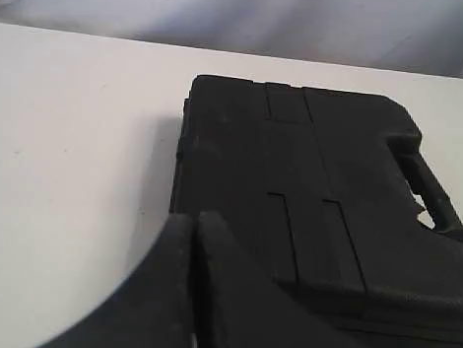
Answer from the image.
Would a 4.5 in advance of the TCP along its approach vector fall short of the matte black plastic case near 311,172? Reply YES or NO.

YES.

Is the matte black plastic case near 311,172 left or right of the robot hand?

Right, I think.

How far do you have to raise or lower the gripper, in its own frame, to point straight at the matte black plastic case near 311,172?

It's 3.0 in down in the gripper's frame.

